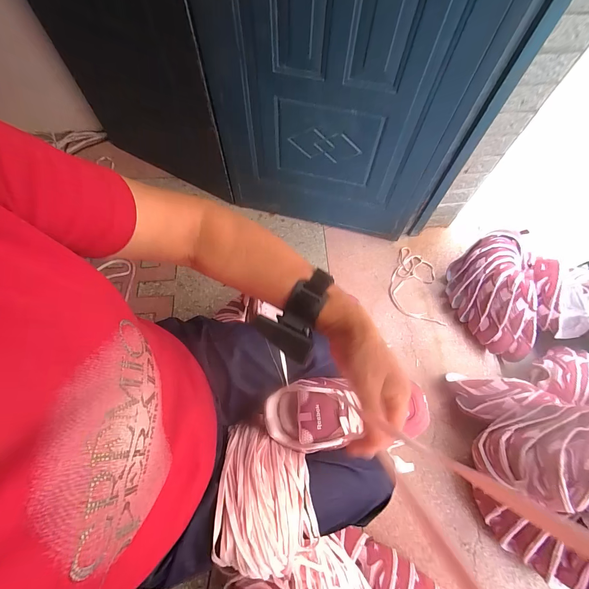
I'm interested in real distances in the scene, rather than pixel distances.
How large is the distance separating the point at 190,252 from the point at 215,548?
37.5 cm

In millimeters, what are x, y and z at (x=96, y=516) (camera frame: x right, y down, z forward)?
(-118, 133, 182)

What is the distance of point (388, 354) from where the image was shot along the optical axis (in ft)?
0.903

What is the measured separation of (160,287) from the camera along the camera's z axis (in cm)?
106.9

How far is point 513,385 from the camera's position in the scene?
871 mm

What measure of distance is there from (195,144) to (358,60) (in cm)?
109.4

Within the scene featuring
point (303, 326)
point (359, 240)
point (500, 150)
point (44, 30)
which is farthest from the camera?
point (44, 30)

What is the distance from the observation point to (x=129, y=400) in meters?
0.219

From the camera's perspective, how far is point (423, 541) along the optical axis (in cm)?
78.5

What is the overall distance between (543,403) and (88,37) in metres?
1.998

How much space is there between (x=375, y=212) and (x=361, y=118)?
1.100 feet

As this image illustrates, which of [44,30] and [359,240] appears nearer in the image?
[359,240]

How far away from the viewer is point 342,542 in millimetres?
673

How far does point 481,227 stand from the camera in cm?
130.9

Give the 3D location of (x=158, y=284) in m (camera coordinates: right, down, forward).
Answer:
(-0.482, -0.035, 1.074)

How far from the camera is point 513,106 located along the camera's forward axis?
0.800 m

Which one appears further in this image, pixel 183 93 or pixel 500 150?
pixel 183 93

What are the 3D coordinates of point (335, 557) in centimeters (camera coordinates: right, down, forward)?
(8.4, 54.1, 62.5)

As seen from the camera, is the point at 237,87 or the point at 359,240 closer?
the point at 237,87

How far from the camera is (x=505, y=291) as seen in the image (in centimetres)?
93.8

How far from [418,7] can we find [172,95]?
118.3 centimetres

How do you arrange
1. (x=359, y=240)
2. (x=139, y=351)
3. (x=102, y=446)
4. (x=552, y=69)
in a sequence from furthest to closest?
(x=359, y=240)
(x=552, y=69)
(x=139, y=351)
(x=102, y=446)

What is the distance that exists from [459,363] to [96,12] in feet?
5.688
